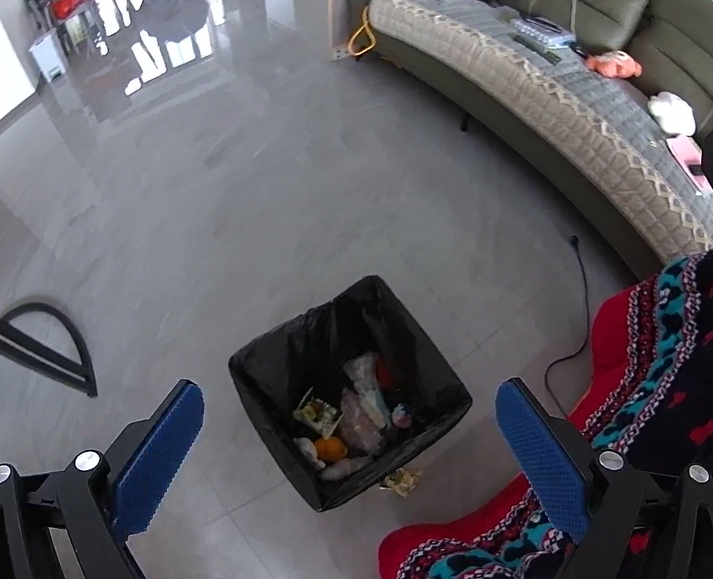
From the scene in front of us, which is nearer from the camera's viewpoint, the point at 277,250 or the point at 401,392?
the point at 401,392

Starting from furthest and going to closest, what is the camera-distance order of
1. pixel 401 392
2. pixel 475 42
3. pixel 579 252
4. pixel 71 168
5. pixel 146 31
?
1. pixel 146 31
2. pixel 71 168
3. pixel 579 252
4. pixel 475 42
5. pixel 401 392

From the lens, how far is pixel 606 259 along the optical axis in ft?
3.330

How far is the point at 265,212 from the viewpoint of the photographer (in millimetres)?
1053

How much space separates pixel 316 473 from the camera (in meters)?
0.684

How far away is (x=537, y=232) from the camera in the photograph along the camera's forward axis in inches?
41.31

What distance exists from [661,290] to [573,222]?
0.584m

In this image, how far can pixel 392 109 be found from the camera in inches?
50.96

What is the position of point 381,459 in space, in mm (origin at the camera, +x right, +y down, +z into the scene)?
(45, 295, 579)

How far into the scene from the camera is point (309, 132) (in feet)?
4.026

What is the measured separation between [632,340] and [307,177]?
1.025m

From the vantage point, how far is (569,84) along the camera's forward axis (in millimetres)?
766

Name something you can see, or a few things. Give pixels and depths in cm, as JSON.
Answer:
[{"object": "orange peel", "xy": [329, 448], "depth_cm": 72.1}, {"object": "grey tile floor", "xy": [233, 200], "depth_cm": 107.4}, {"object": "black-lined trash bin", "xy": [255, 370], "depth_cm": 63.2}]

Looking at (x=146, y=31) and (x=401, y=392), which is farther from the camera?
(x=146, y=31)

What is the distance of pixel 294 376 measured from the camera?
0.676m

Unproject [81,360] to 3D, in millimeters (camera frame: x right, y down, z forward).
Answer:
(-772, 197, 789)

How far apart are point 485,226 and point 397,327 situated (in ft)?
1.812

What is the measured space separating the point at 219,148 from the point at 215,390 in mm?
866
